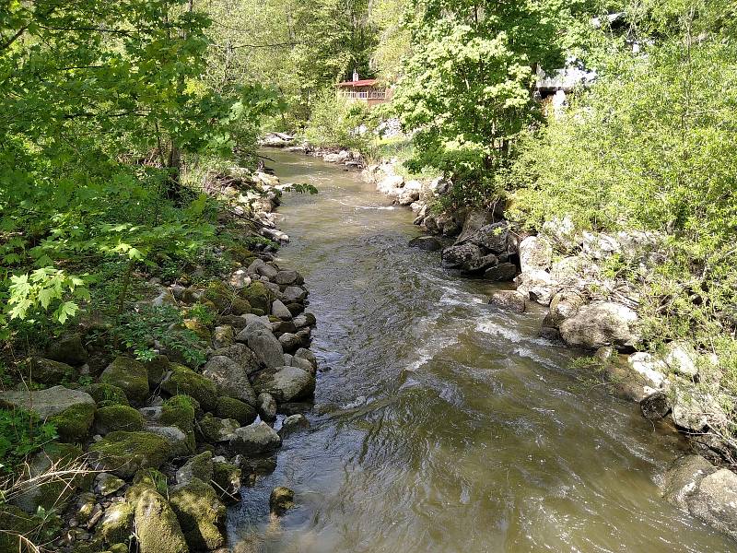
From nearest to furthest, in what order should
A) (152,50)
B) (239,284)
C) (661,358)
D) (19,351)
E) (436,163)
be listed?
1. (152,50)
2. (19,351)
3. (661,358)
4. (239,284)
5. (436,163)

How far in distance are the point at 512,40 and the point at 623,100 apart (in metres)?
8.09

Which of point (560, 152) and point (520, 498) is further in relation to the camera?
point (560, 152)

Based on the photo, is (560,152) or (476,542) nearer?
(476,542)

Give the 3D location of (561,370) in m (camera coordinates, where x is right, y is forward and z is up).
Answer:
(3.69, 9.66, -1.79)

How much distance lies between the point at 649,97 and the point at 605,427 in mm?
5886

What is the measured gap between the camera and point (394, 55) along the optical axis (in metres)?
42.1

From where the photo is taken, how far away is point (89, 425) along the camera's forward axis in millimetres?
5562

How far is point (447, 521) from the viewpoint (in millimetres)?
6094

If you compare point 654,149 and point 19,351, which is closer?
point 19,351

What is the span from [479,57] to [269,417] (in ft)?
42.1

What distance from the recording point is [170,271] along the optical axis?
9680 mm

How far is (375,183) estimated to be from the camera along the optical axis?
29391 mm

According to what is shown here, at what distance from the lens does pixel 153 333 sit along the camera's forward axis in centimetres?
732

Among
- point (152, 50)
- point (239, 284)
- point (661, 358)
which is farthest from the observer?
point (239, 284)

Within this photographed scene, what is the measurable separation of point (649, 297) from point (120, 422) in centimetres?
846

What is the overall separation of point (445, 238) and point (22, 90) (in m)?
15.2

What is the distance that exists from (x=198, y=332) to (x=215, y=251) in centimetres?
463

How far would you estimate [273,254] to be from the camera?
51.9 feet

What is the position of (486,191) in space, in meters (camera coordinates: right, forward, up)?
(4.23, 18.06, 3.05)

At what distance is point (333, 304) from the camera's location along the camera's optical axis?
1267 centimetres

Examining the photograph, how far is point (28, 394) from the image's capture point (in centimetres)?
548

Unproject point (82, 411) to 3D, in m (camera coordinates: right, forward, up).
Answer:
(-3.15, 5.55, -1.48)
